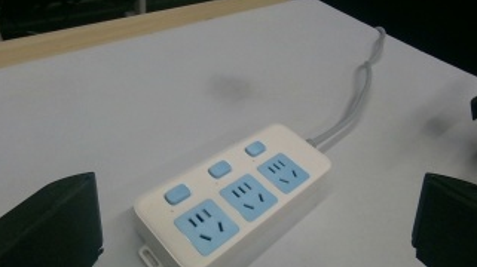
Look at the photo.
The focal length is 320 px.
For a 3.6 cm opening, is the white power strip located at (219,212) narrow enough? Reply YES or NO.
NO

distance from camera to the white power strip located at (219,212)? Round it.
Somewhere near 23 cm.

